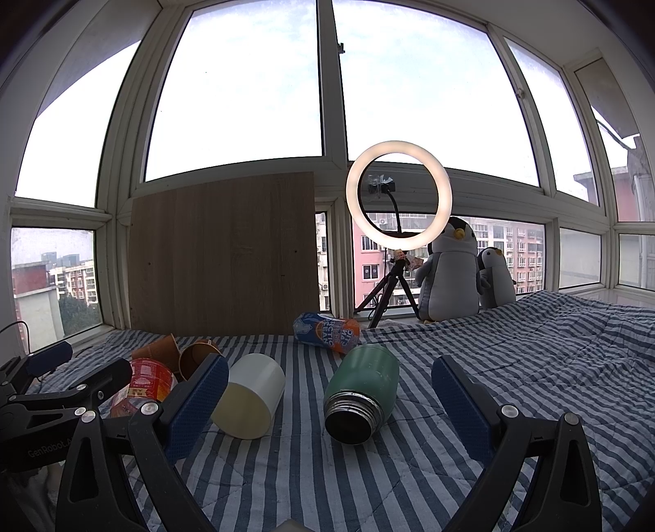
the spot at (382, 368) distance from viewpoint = 26.1 centimetres
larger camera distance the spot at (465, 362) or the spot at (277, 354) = the spot at (277, 354)
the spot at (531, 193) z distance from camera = 67.3 centimetres
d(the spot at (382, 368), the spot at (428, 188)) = 55.7 centimetres
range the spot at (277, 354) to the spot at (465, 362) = 33.9 centimetres
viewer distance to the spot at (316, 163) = 62.3 centimetres
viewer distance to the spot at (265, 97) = 60.6 centimetres
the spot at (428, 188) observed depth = 62.6 centimetres
